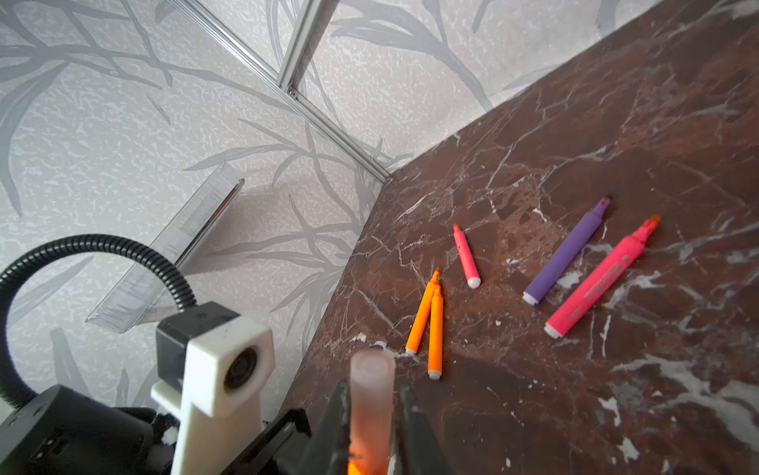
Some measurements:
1. distance from camera to the purple pen located at column 578, row 238? [mm] Digits only.
255
2. In this wrist-cam shot, is the orange pen located at column 423, row 314 right of the fingers?
Yep.
3. Teleop check — nudging the hand 90 mm forward, would it still be short of the orange pen located at column 423, row 314?
Yep.
4. Determine whether the pink pen located at column 631, row 246 is positioned to the right of the gripper in the frame.
Yep.
5. How far should I advance the hand so its fingertips are level with the pink pen located at column 631, row 246? [mm] Digits only.
127
6. How far do I shift left or right to line up with the purple pen located at column 578, row 238? [mm] Digits only. Positive means right.
+202
